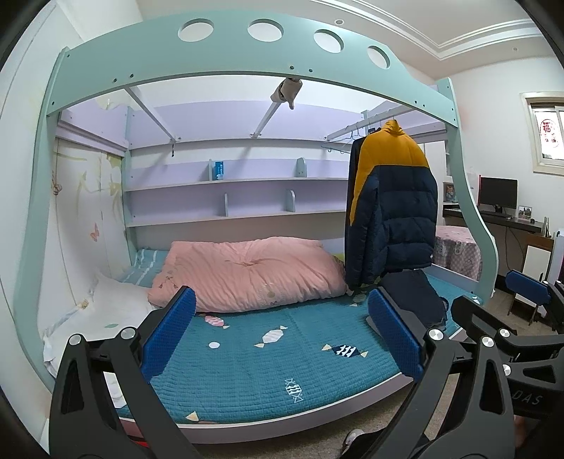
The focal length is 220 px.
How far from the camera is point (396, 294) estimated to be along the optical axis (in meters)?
1.44

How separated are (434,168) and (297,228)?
9.096 ft

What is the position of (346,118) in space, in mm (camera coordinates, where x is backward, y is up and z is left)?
(-2884, 1591, -898)

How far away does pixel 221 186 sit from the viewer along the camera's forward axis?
2.59 m

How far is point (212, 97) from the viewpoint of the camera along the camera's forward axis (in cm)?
235.0

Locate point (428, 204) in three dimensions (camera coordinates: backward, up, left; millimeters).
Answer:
(-1715, 190, -1325)

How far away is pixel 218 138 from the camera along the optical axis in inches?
97.35

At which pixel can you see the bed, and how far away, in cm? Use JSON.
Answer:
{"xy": [247, 371], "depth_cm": 96.6}

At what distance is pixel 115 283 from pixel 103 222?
26.55 inches

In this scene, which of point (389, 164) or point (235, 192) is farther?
point (235, 192)

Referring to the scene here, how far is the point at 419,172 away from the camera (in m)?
1.68

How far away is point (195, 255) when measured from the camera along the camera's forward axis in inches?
75.20

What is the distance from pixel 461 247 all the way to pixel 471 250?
0.14m

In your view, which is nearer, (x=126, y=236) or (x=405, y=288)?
(x=405, y=288)

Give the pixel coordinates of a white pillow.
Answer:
(106,311)

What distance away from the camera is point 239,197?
2.66 m

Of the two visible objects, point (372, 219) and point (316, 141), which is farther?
point (316, 141)

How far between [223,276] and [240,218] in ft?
3.67

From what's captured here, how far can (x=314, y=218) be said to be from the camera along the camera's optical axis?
115.34 inches
